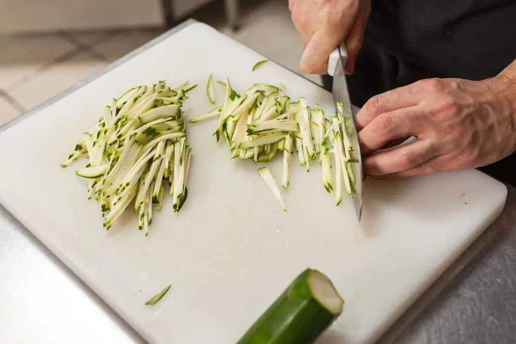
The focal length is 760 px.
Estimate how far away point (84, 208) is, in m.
0.845
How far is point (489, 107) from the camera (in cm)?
81.9
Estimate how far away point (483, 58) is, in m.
0.945
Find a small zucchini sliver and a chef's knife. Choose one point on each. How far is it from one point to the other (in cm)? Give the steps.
Small zucchini sliver: at (272, 185), depth: about 85.3 cm
Chef's knife: at (349, 117), depth: about 85.3 cm
Offset across the image: about 11.5 cm
Depth offset = 85.3 - 85.3 = 0.0 cm
Total distance = sqrt(offset across the image^2 + depth offset^2) = sqrt(11.5^2 + 0.0^2) = 11.5 cm
